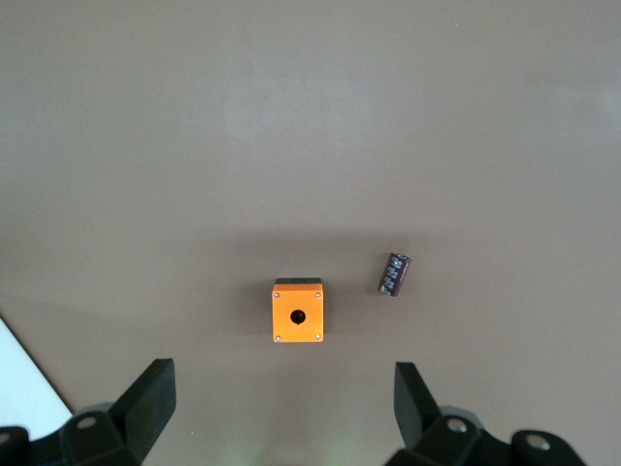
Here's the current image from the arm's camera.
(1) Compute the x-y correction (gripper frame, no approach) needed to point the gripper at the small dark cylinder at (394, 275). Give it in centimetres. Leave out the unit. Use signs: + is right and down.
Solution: (+13.7, +4.8)
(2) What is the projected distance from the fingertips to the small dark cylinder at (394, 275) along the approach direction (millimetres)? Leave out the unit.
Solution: 398
